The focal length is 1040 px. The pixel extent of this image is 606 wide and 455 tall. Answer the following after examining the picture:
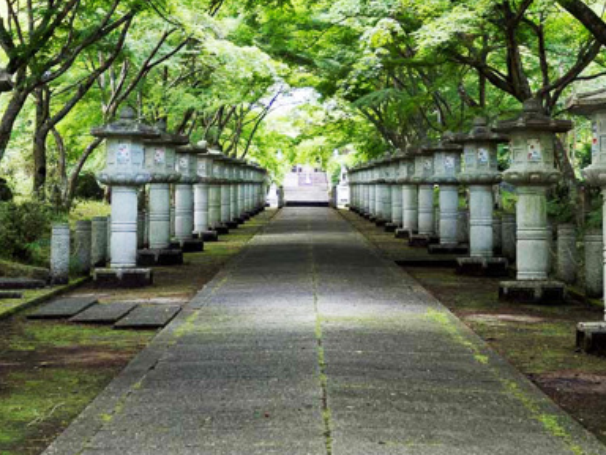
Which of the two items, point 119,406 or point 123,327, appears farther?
point 123,327

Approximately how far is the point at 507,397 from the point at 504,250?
1298 centimetres

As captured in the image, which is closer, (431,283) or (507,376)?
(507,376)

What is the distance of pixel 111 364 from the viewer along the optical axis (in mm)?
9548

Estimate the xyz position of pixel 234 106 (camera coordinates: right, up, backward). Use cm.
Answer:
(-268, 471, -3996)

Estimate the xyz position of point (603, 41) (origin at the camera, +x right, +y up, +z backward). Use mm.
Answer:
(5154, 3190, -17642)

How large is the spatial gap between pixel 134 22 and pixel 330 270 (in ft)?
28.6

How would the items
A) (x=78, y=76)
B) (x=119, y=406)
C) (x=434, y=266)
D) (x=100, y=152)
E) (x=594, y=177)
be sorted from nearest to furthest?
1. (x=119, y=406)
2. (x=594, y=177)
3. (x=434, y=266)
4. (x=78, y=76)
5. (x=100, y=152)

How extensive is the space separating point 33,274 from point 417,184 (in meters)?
13.0

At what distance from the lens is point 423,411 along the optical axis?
24.1 ft

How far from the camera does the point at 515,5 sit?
18.5 m

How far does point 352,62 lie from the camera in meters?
25.4

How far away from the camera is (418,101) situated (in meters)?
29.6

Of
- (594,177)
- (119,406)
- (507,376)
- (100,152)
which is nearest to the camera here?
(119,406)

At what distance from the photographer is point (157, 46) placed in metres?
23.3

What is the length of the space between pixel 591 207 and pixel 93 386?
1693 centimetres

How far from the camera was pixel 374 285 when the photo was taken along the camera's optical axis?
54.1 ft

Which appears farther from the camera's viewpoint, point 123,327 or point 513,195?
point 513,195

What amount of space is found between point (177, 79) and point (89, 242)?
13724 millimetres

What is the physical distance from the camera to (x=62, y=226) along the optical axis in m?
16.0

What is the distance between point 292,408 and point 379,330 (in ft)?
13.1

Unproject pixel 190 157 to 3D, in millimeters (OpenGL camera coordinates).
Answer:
(-2646, 1659, -24142)

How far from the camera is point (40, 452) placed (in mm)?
6393
